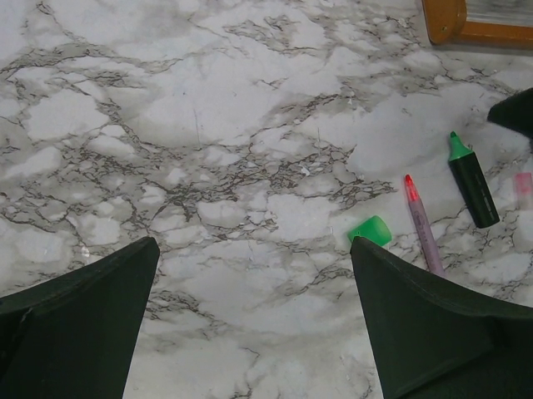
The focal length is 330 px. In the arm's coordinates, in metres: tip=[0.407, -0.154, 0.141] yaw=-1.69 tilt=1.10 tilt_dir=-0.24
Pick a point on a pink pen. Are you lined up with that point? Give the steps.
Pink pen: at (430, 248)
Spot straight below the gripper: (226, 257)
Gap right in the picture ~ 0.184 m
Gap up in the picture ~ 0.009 m
Picture right, in the arm's axes = (cos(yaw), sin(yaw)) = (cos(-1.69), sin(-1.69)) = (-0.119, -0.993)
Picture up, in the arm's axes = (-sin(yaw), cos(yaw)) = (0.993, -0.119)
Move = gap right * picture right + gap up * picture up = 0.184 * (-0.119, -0.993) + 0.009 * (0.993, -0.119) = (-0.013, -0.184) m
New position = tip + move = (0.407, -0.154) + (-0.013, -0.184) = (0.394, -0.338) m
Distance to move = sqrt((-0.013)**2 + (-0.184)**2) = 0.184 m
Lined up (within 0.02 m)? 0.184 >= 0.02, so no
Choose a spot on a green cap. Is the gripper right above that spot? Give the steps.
Green cap: at (372, 229)
Spot straight below the gripper: (226, 257)
Gap right in the picture ~ 0.125 m
Gap up in the picture ~ 0.026 m
Picture right, in the arm's axes = (cos(yaw), sin(yaw)) = (cos(-1.69), sin(-1.69)) = (-0.119, -0.993)
Picture up, in the arm's axes = (-sin(yaw), cos(yaw)) = (0.993, -0.119)
Move = gap right * picture right + gap up * picture up = 0.125 * (-0.119, -0.993) + 0.026 * (0.993, -0.119) = (0.011, -0.127) m
New position = tip + move = (0.407, -0.154) + (0.011, -0.127) = (0.418, -0.281) m
Distance to move = sqrt(0.011**2 + (-0.127)**2) = 0.127 m
Lined up (within 0.02 m)? 0.127 >= 0.02, so no
